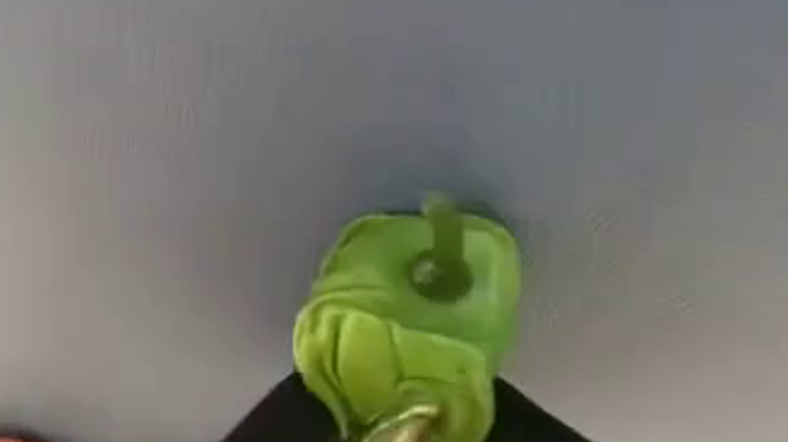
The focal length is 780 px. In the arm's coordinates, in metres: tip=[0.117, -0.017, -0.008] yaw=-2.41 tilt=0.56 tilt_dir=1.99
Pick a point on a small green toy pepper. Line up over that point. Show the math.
Small green toy pepper: at (412, 325)
Going straight down, the gripper lands at: (396, 357)
Gap right in the picture ≈ 0.002 m
Gap up in the picture ≈ 0.026 m
Picture right, in the arm's axes = (cos(yaw), sin(yaw)) = (cos(-2.41), sin(-2.41)) = (-0.744, -0.668)
Picture up, in the arm's axes = (-sin(yaw), cos(yaw)) = (0.668, -0.744)
Move = gap right × picture right + gap up × picture up = 0.002 × (-0.744, -0.668) + 0.026 × (0.668, -0.744) = (0.016, -0.021) m
Target = tip + move = (0.117, -0.017) + (0.016, -0.021) = (0.133, -0.038) m
Length of the move = √(0.016² + (-0.021)²) = 0.026 m
Lined up before the move (within 0.02 m)? 0.026 ≥ 0.02, so no
